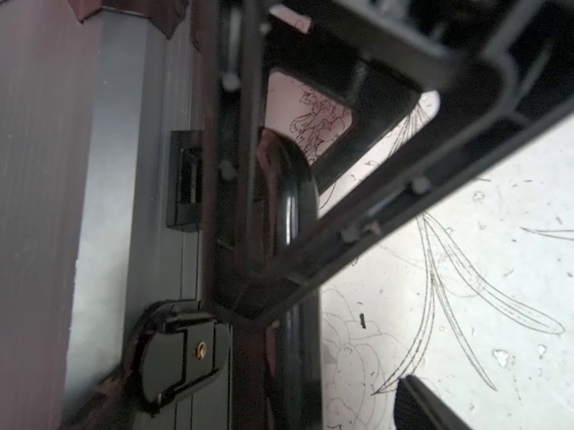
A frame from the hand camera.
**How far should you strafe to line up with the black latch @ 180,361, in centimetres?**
2.8 centimetres left.

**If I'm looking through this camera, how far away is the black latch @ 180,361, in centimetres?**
10.5 centimetres.

